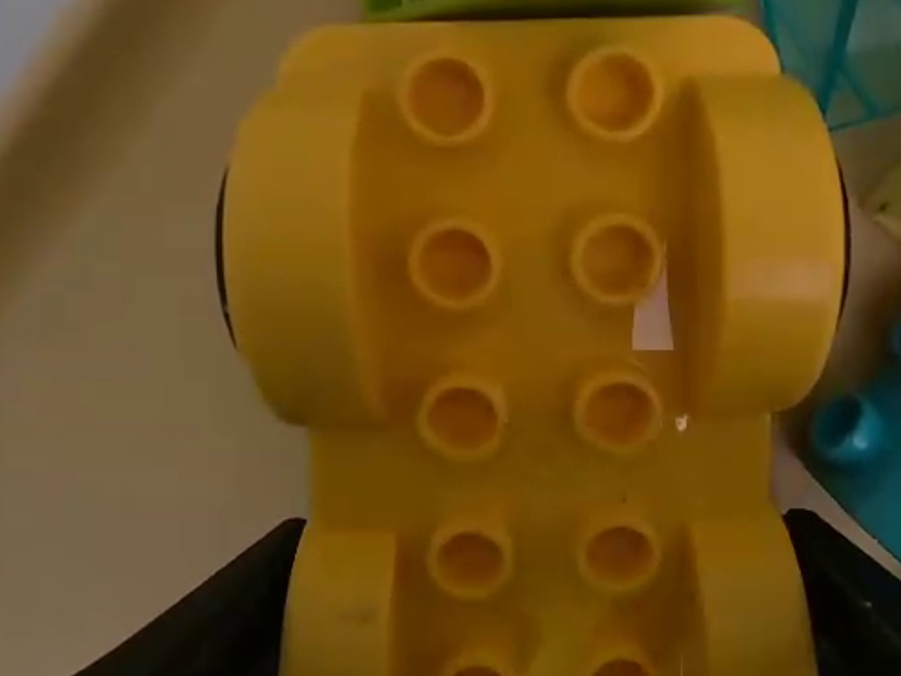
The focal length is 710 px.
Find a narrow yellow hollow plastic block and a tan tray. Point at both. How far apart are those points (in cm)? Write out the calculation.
Narrow yellow hollow plastic block: at (546, 545), depth ≈ 7.3 cm
Tan tray: at (117, 463), depth ≈ 9.8 cm
Offset in the image plane ≈ 6.0 cm
Depth offset = 9.8 − 7.3 = 2.5 cm
Distance = √(offset in the image plane² + depth offset²) = √(6.0² + 2.5²) = 6.5 cm
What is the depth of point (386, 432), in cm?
7.1
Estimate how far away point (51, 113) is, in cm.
9.0
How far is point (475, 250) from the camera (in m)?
0.07
